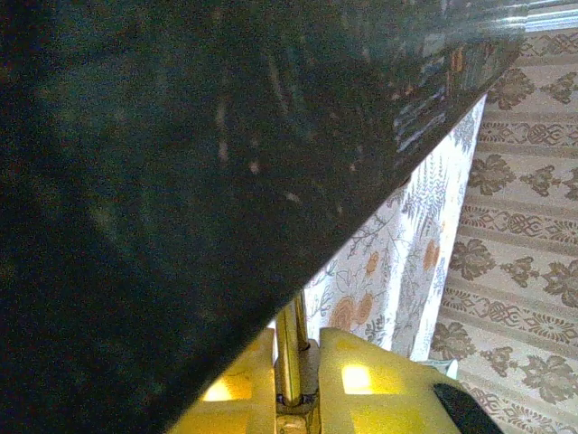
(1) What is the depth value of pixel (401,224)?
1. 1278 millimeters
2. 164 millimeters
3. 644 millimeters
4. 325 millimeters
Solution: 4. 325 millimeters
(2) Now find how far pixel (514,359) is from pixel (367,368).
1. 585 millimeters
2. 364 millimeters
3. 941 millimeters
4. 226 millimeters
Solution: 1. 585 millimeters
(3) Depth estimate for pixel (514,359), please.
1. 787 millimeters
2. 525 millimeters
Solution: 2. 525 millimeters
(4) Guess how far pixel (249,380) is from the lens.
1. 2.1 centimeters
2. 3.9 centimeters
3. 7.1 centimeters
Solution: 3. 7.1 centimeters
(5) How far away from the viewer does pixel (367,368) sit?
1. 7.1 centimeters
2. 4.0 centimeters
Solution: 1. 7.1 centimeters
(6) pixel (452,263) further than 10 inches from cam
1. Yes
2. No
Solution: 1. Yes
